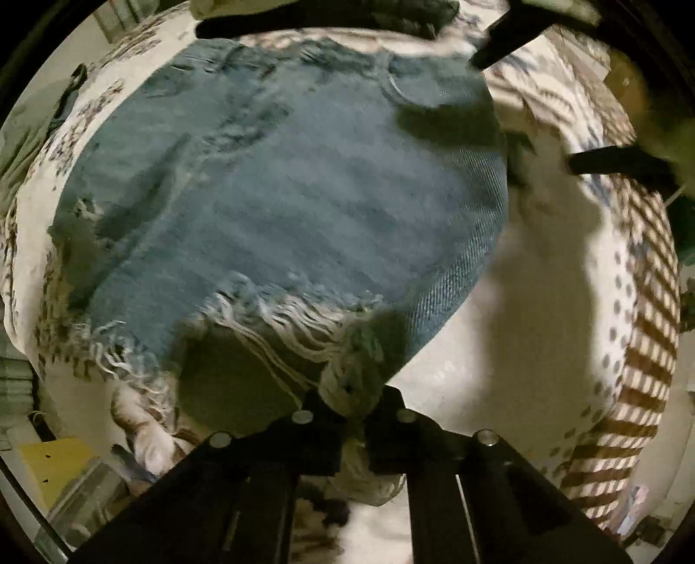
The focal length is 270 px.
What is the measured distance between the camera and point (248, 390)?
0.126 meters

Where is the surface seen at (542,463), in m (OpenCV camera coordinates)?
(0.125, 0.110, 0.107)

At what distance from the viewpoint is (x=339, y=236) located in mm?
130

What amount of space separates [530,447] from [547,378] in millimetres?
44

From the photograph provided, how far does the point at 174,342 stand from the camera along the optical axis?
131 millimetres

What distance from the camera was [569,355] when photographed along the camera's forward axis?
122mm

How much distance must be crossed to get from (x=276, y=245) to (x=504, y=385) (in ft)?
0.475

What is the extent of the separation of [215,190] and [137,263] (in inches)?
2.96

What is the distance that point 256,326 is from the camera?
0.127 meters

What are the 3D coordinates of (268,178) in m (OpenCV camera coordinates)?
(-0.046, -0.067, 0.140)

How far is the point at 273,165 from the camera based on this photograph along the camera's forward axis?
14.1cm

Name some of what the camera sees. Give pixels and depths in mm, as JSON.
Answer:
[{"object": "floral bedspread", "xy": [542, 269], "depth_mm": 133}]

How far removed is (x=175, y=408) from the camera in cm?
12.9

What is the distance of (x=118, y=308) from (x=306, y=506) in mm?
176

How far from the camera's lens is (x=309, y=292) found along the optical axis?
129 mm
